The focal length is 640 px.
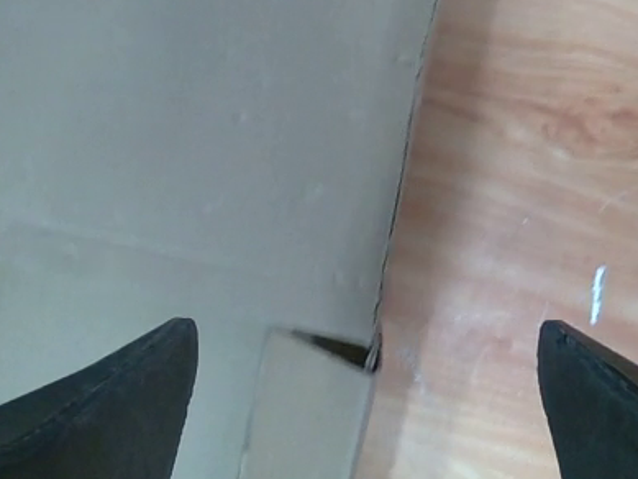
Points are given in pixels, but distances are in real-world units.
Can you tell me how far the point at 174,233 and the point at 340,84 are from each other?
9.2 cm

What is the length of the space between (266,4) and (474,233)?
13.6 cm

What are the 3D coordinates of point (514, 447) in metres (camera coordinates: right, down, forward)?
(0.093, 0.098, 0.294)

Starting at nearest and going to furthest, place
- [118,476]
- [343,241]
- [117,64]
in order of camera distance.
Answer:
[118,476]
[343,241]
[117,64]

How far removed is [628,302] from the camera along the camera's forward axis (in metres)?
0.280

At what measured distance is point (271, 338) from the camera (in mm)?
285

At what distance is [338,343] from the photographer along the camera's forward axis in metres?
0.250

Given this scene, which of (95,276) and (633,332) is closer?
(95,276)

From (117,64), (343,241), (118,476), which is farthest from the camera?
(117,64)

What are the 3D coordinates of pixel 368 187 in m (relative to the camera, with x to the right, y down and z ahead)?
(0.020, -0.020, 0.250)

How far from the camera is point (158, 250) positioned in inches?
9.75

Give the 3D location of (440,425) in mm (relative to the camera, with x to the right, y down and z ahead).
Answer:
(58, 88, 296)

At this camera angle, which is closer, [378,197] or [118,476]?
[118,476]

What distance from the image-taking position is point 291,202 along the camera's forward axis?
25.0cm

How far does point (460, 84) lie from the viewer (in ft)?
0.911

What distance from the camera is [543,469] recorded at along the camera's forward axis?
0.293 metres

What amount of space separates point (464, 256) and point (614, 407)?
187 millimetres

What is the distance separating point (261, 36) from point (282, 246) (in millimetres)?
95

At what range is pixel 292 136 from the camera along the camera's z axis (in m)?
0.260

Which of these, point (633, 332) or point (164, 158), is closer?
point (164, 158)

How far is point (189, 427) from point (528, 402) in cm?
16.1

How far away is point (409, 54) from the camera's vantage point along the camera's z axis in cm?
27.5

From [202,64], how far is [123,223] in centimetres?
7.4
